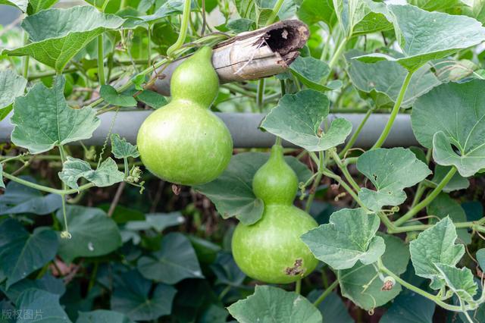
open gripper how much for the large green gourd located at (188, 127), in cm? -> About 11.0 cm.
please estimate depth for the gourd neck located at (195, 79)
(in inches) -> The depth is 36.8 in.
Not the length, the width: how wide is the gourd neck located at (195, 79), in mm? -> The gourd neck located at (195, 79): about 62 mm.
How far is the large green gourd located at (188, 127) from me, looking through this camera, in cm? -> I'd say 88.4 cm.
